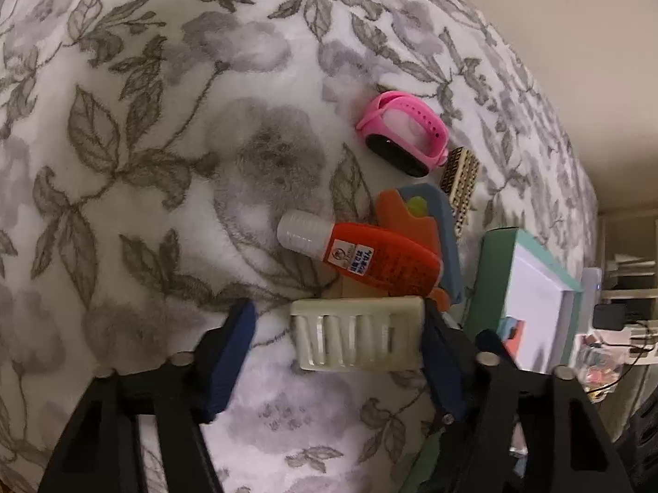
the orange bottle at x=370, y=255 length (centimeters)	7.6
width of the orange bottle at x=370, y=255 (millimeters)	24
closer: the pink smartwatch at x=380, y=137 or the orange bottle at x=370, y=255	orange bottle
